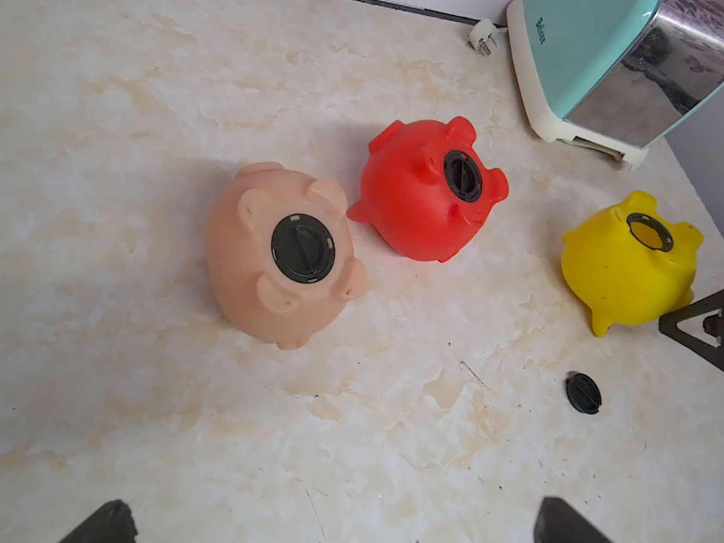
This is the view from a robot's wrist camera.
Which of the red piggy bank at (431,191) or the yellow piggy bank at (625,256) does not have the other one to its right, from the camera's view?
the yellow piggy bank
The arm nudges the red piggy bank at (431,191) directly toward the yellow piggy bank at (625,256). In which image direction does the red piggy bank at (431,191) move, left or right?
right
